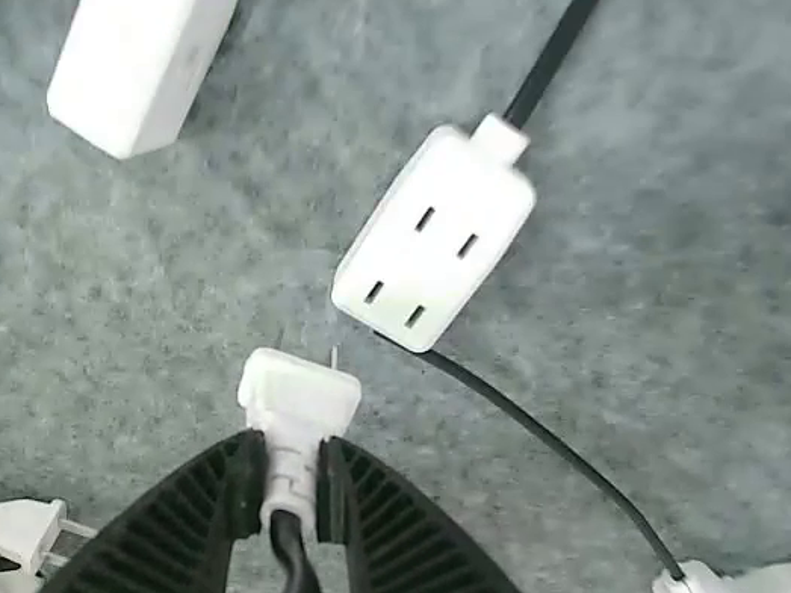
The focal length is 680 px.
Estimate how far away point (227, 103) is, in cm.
17.7
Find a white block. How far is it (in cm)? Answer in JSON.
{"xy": [145, 52], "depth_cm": 14.5}
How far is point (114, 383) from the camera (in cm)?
21.5
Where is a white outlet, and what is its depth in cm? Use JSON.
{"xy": [433, 241], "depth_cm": 16.8}
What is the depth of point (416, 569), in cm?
9.9
